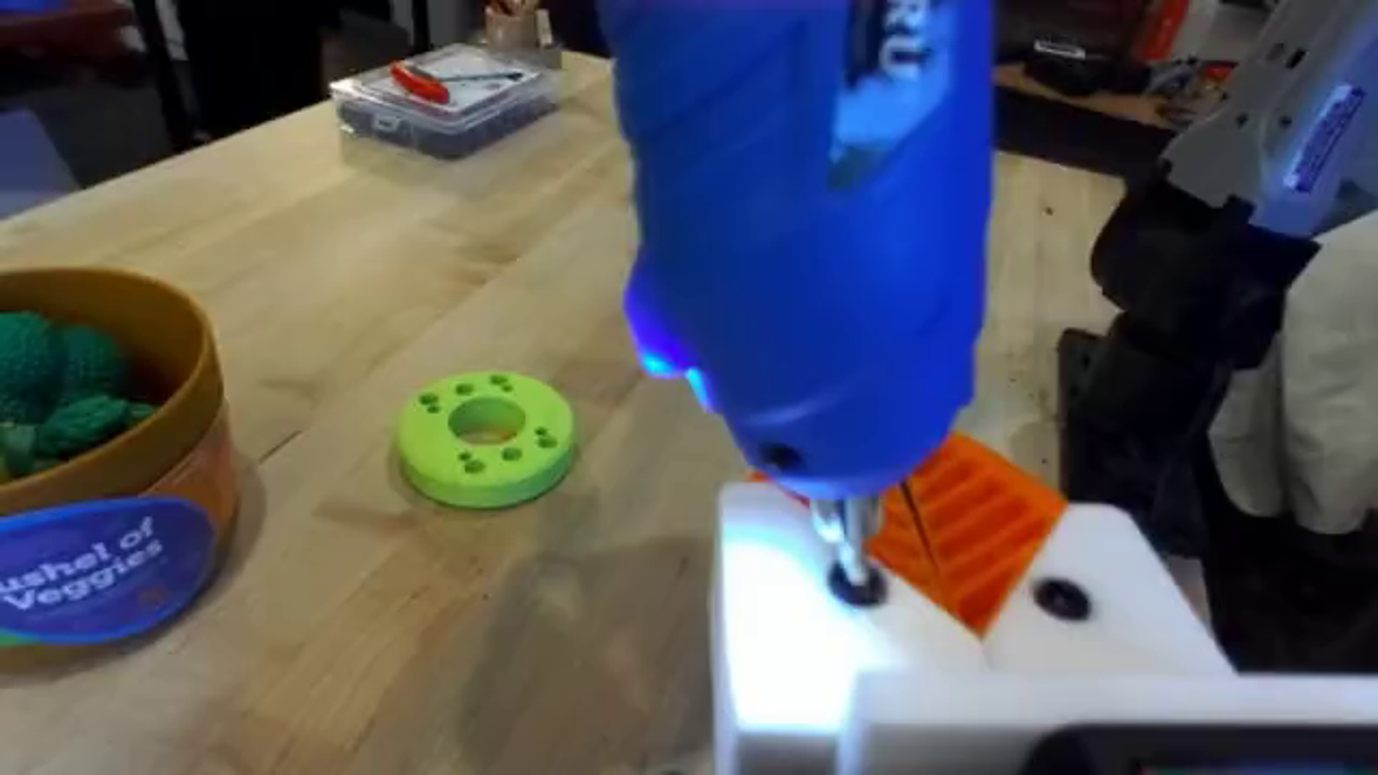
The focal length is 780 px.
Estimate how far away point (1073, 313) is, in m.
0.595
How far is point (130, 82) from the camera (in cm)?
289.6
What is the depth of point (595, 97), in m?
0.862
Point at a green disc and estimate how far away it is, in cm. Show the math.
Location: (485, 427)
Opposite edges: (397, 440), (573, 440)
Span in pixels = 573 − 397 = 176 px
Physical span ≈ 8.4 cm
Depth = focal length × physical span / span in pixels = 780 × 8.4 / 176 = 37.2 cm
